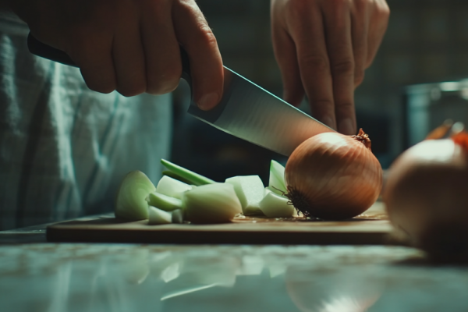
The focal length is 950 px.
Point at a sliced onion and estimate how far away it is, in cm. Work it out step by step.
Pixel: (210, 203)
Edge pixels: (182, 208), (239, 201)
Size in the image = √((239 - 182)² + (208 - 201)²) = 57 px
Physical size ≈ 4.3 cm
Distance = focal length · physical size / size in the image = 950 · 4.3 / 57 = 71.7 cm
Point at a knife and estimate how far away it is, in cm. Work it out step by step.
Pixel: (234, 106)
Edge pixels: (26, 40), (333, 129)
Size in the image = √((333 - 26)² + (129 - 40)²) = 320 px
Physical size ≈ 28.7 cm
Distance = focal length · physical size / size in the image = 950 · 28.7 / 320 = 85.2 cm
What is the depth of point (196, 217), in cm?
71.8
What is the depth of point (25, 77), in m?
0.867
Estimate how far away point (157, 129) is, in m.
1.049
